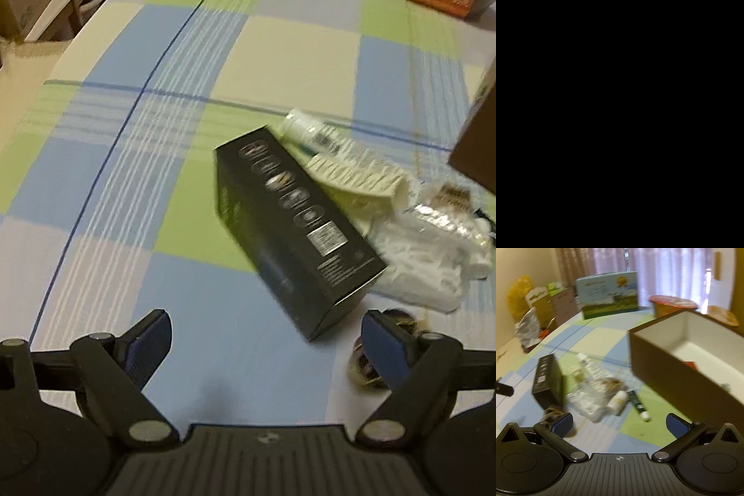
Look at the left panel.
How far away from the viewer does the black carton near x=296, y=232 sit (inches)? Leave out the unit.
9
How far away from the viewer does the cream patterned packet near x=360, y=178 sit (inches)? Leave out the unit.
11
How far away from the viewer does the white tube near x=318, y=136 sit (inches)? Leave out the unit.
13
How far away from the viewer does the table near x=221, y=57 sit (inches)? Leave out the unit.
16
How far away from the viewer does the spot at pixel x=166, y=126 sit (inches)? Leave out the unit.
14
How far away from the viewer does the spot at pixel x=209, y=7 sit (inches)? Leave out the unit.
18
